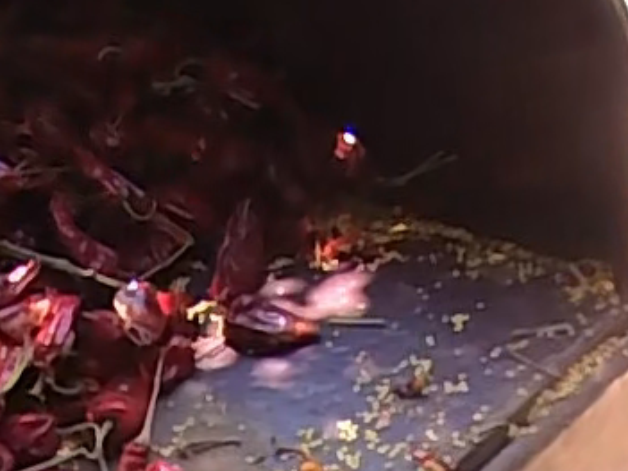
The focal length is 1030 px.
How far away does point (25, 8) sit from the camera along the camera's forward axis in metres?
0.724

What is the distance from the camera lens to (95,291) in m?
0.672

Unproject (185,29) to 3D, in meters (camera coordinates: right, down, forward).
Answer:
(-0.097, -0.156, 0.770)

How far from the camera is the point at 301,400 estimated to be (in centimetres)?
59.3

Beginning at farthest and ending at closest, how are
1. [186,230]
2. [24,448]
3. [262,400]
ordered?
1. [186,230]
2. [262,400]
3. [24,448]

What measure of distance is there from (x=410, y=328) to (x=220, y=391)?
119 mm

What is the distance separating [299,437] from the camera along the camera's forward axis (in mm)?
563

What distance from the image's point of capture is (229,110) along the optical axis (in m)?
0.745

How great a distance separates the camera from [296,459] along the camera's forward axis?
550 mm

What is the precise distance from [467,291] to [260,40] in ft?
0.869

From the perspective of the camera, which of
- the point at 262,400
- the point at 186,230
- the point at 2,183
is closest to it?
the point at 262,400

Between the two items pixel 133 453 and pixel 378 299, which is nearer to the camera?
pixel 133 453

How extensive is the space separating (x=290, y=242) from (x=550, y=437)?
0.242 metres

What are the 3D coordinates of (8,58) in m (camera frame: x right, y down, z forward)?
(-0.216, -0.125, 0.705)

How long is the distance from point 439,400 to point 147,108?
0.981 feet

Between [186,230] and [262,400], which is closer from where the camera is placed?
[262,400]

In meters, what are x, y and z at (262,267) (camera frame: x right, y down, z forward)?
(-0.036, 0.022, 0.702)

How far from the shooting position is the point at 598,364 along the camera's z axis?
1.933 ft

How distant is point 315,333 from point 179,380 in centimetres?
8.8

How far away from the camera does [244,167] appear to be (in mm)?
739

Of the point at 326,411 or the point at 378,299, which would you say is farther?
the point at 378,299

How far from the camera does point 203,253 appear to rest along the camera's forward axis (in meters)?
0.730

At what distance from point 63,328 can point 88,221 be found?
153 mm
